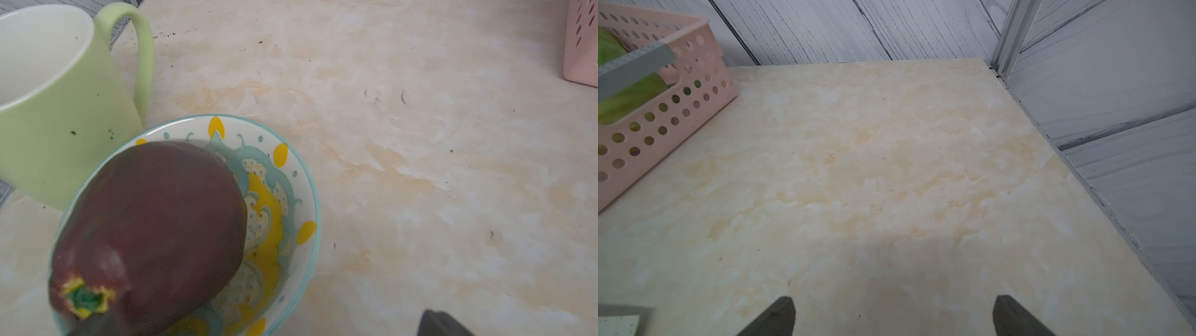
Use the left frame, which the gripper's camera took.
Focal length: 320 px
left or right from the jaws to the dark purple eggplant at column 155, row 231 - left
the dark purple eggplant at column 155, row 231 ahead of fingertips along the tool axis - 2.0 cm
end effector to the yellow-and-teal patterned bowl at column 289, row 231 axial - 5.4 cm
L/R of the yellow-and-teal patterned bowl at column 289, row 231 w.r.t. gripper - right
